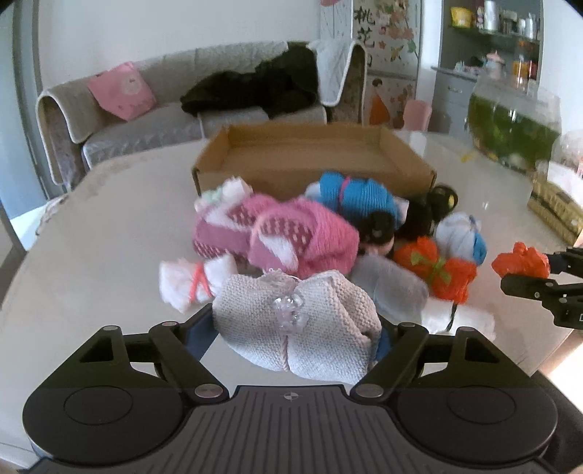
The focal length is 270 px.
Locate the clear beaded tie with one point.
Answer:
(290, 310)

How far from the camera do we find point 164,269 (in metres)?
0.20

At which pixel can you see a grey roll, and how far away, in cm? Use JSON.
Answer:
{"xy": [392, 288], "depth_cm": 19.0}

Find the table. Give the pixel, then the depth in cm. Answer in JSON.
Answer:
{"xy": [91, 237], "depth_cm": 29.5}

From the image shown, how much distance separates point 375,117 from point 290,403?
5.558 feet

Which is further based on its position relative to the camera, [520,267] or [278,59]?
[278,59]

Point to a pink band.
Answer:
[195,283]

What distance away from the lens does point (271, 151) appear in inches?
18.54

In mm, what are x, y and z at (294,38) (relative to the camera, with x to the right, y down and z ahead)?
(24, -1403, 1428)

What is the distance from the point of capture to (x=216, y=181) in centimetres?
31.4

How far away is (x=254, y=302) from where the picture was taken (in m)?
0.12

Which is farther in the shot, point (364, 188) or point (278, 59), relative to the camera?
point (278, 59)

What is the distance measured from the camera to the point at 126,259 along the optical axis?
263mm

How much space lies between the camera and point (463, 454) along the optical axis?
33 millimetres

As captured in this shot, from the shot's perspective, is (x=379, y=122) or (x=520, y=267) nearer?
(x=520, y=267)

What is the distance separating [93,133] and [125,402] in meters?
1.47

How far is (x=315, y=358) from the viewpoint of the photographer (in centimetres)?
10.9

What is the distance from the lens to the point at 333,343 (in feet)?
0.35

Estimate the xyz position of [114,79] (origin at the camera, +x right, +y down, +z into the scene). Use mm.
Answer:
(-958, -923, 1040)

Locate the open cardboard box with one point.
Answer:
[313, 179]

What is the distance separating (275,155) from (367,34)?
4.191 ft

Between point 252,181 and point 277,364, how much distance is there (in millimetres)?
245
